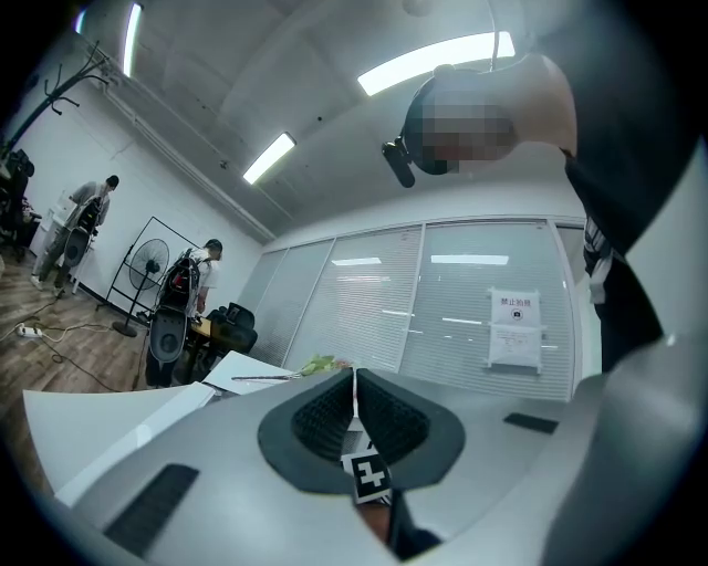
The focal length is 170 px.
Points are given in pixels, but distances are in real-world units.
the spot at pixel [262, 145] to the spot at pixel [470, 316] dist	4219 mm
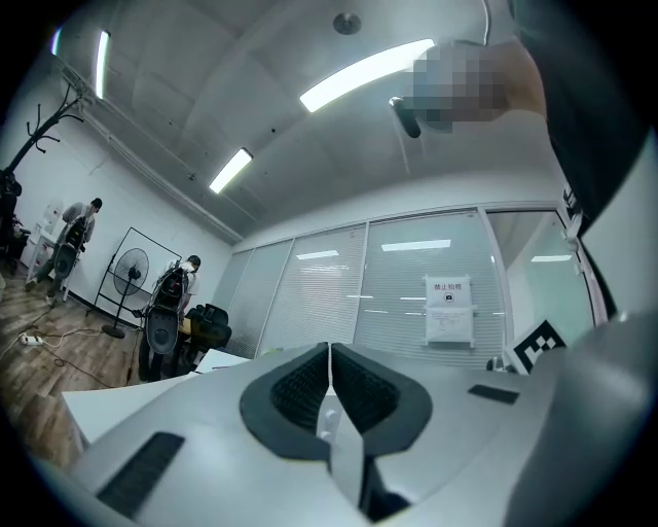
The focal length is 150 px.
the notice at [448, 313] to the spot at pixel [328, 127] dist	2761 mm
